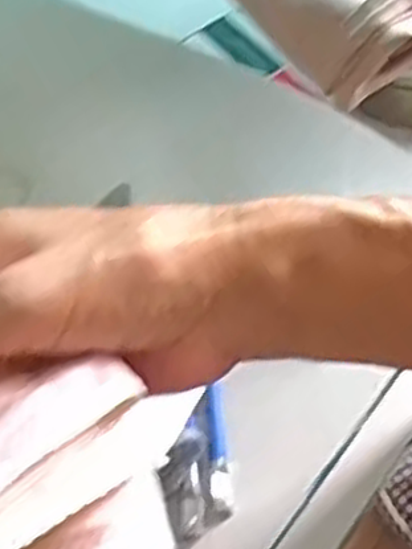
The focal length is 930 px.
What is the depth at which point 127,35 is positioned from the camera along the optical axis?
0.708 m

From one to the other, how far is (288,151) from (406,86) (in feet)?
0.370

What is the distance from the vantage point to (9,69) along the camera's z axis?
2.349 feet

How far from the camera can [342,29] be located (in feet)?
1.377

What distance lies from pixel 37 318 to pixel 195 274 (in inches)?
1.88

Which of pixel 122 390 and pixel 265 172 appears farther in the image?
pixel 265 172

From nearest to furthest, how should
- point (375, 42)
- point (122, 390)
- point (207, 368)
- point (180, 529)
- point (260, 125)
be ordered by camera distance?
point (122, 390)
point (207, 368)
point (375, 42)
point (180, 529)
point (260, 125)

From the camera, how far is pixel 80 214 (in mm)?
299

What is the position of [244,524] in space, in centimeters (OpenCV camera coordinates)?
(2.2, 14.1, 51.8)

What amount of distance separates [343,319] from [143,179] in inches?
16.11

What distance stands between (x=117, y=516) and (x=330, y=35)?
0.809ft

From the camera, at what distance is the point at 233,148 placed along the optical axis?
68.4cm

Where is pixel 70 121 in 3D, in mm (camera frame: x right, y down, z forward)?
(-99, -114, 704)

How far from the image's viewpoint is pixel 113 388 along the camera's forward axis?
27.8 cm

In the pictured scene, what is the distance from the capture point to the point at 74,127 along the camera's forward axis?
2.302 ft

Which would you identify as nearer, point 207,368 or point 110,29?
point 207,368

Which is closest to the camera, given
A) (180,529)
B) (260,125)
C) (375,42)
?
(375,42)

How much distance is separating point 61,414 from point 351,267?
9.9 cm

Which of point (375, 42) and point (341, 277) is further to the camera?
point (375, 42)

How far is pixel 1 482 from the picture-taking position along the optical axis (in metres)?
0.259

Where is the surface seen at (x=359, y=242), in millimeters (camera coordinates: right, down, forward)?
(48, -10, 286)

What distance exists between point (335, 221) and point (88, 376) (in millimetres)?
88

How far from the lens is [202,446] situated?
0.530m
